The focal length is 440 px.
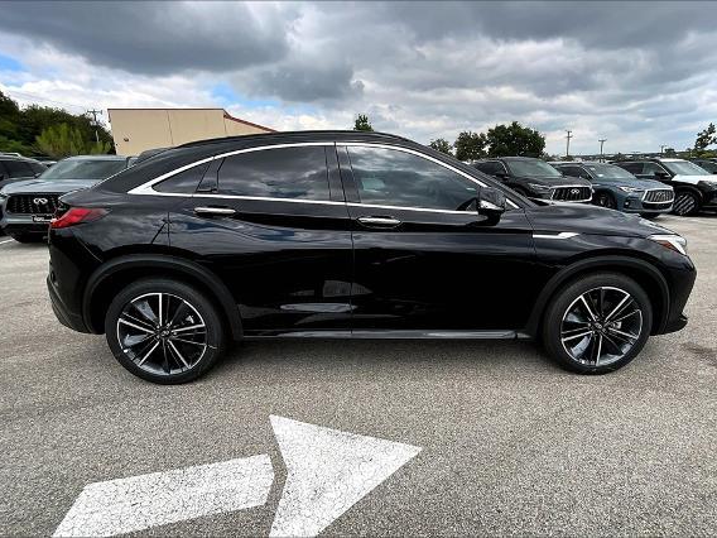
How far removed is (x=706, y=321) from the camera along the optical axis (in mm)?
4198

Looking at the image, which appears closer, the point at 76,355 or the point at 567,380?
the point at 567,380

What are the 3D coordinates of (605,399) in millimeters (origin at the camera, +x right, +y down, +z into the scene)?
(1647, 872, 2841)

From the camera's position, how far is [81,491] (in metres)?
2.16

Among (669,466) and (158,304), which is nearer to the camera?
(669,466)

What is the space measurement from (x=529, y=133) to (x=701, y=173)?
5544 cm

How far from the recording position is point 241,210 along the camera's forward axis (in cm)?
299

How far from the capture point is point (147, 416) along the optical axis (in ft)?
9.16

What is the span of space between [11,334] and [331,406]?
331 cm

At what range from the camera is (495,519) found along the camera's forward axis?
1.94m

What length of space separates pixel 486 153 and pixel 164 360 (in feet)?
244

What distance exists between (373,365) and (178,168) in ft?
6.62

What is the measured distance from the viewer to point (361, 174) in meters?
3.05

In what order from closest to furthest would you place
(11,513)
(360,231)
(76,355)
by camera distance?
(11,513), (360,231), (76,355)

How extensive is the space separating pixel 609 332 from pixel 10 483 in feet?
12.2

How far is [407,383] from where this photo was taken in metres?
3.11

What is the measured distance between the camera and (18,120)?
242 feet

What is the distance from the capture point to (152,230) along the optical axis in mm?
2969

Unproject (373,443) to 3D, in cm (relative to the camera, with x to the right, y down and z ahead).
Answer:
(8, 99, 247)

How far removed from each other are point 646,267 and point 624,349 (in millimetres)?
627

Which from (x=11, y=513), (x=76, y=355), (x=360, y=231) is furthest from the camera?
(x=76, y=355)

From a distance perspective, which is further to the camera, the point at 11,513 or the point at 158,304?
the point at 158,304

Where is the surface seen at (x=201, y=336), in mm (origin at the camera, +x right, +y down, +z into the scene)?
(-1107, 477, 3117)
